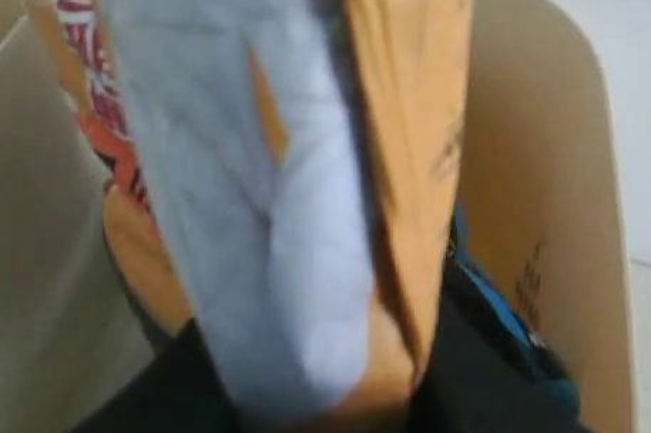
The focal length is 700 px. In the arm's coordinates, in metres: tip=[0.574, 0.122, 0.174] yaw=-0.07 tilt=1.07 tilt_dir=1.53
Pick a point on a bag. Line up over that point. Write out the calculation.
Bag: at (289, 101)
Where the gripper would land: (324, 313)
Gap right in the image ≈ -0.001 m
Gap up in the image ≈ -0.011 m, ignoring height (the point only appears above the landing spot because of the viewpoint)
Image right, in the arm's axes = (cos(yaw), sin(yaw)) = (cos(-0.07), sin(-0.07)) = (0.998, -0.070)
Image up, in the arm's axes = (-sin(yaw), cos(yaw)) = (0.070, 0.998)
Move = gap right × image right + gap up × image up = -0.001 × (0.998, -0.070) + (-0.011) × (0.070, 0.998) = (-0.002, -0.011) m
New position = tip + move = (0.574, 0.122) + (-0.002, -0.011) = (0.572, 0.111) m
Length of the move = √((-0.002)² + (-0.011)²) = 0.011 m
Lined up before moving (within 0.02 m)? 0.011 < 0.02, so yes
